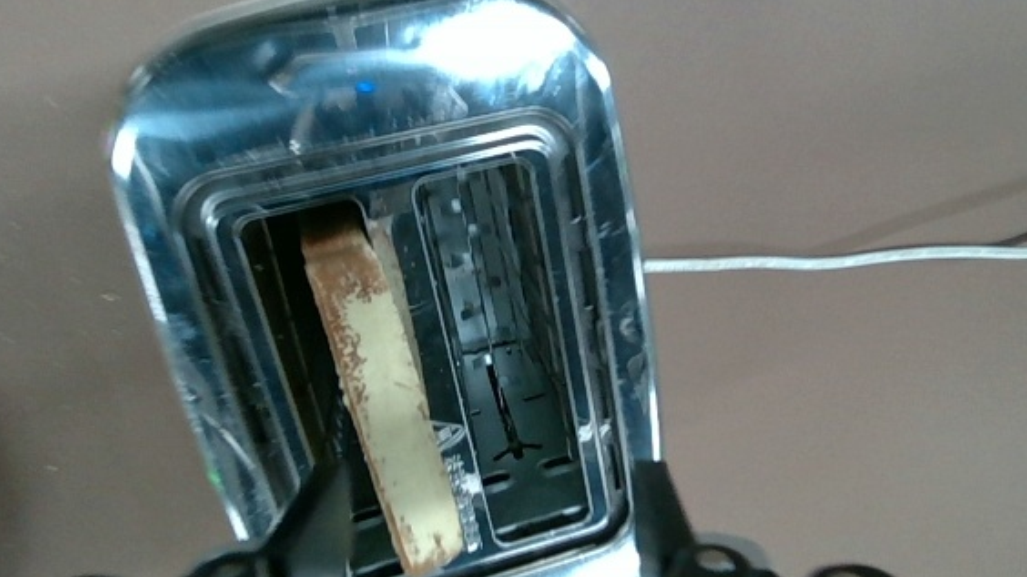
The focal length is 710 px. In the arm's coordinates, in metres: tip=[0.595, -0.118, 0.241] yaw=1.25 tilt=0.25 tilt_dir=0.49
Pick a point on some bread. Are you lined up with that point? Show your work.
Bread: at (381, 397)
Spot straight below the gripper: (459, 352)
Gap right in the image ~ -0.025 m
Gap up in the image ~ -0.003 m
Image right, in the arm's axes = (cos(yaw), sin(yaw)) = (cos(1.25), sin(1.25)) = (0.315, 0.949)
Image up, in the arm's axes = (-sin(yaw), cos(yaw)) = (-0.949, 0.315)
Move = gap right * image right + gap up * image up = -0.025 * (0.315, 0.949) + (-0.003) * (-0.949, 0.315) = (-0.005, -0.025) m
New position = tip + move = (0.595, -0.118) + (-0.005, -0.025) = (0.590, -0.143) m
Length of the move = sqrt((-0.005)**2 + (-0.025)**2) = 0.025 m
Lined up (within 0.02 m)? 0.025 >= 0.02, so no
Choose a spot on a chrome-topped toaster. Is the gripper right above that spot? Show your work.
Chrome-topped toaster: at (370, 68)
Spot straight below the gripper: (459, 352)
Gap right in the image ~ -0.021 m
Gap up in the image ~ 0.093 m
Image right, in the arm's axes = (cos(yaw), sin(yaw)) = (cos(1.25), sin(1.25)) = (0.315, 0.949)
Image up, in the arm's axes = (-sin(yaw), cos(yaw)) = (-0.949, 0.315)
Move = gap right * image right + gap up * image up = -0.021 * (0.315, 0.949) + 0.093 * (-0.949, 0.315) = (-0.095, 0.009) m
New position = tip + move = (0.595, -0.118) + (-0.095, 0.009) = (0.500, -0.109) m
Length of the move = sqrt((-0.095)**2 + 0.009**2) = 0.095 m
Lined up (within 0.02 m)? 0.095 >= 0.02, so no
